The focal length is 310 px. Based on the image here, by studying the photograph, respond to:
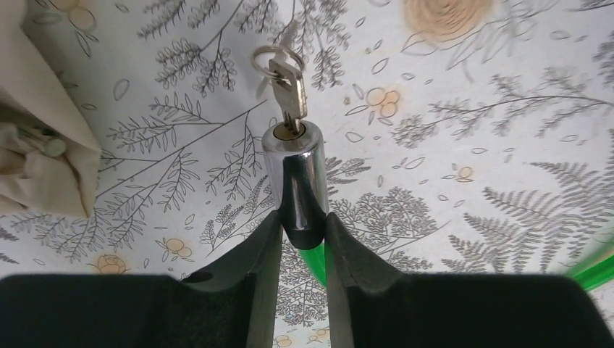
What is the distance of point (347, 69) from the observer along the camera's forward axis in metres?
0.144

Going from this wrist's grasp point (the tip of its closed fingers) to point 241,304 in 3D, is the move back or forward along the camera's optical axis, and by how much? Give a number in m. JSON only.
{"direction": "back", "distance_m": 0.094}

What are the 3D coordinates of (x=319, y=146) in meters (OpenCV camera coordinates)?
(0.004, -0.012, 0.118)

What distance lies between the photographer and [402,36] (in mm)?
139

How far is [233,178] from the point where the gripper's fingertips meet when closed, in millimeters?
46

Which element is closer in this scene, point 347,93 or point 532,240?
point 347,93

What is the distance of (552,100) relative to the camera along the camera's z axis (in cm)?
16.0

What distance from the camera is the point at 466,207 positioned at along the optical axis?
7.47 inches

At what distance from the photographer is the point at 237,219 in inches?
7.09

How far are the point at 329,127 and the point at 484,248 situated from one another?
0.140m

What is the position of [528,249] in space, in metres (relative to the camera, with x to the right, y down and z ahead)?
(0.152, 0.050, 0.212)

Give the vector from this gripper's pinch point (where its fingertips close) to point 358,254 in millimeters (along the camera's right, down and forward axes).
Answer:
(17, 4, -58)

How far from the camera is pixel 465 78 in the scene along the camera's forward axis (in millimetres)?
150

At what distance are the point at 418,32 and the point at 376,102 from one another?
0.115ft

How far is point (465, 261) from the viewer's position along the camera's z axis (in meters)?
0.213

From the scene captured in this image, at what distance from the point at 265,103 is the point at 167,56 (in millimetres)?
47

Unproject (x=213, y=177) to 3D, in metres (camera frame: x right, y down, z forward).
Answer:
(-0.051, 0.000, 0.165)

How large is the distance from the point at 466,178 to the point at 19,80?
0.685 ft

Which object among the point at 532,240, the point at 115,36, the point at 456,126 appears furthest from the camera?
the point at 532,240

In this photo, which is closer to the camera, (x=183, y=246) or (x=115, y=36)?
(x=115, y=36)

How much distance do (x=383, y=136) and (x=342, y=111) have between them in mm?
26

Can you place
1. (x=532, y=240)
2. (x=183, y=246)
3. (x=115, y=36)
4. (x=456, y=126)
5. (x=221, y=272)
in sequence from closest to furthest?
(x=221, y=272), (x=115, y=36), (x=456, y=126), (x=183, y=246), (x=532, y=240)

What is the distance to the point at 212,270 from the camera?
0.256ft

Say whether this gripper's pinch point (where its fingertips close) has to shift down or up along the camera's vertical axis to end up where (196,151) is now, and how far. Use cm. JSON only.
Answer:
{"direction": "up", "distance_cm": 3.2}

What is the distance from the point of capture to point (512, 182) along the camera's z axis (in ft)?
0.601

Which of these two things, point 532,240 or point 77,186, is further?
point 532,240

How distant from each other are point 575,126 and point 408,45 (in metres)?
0.109
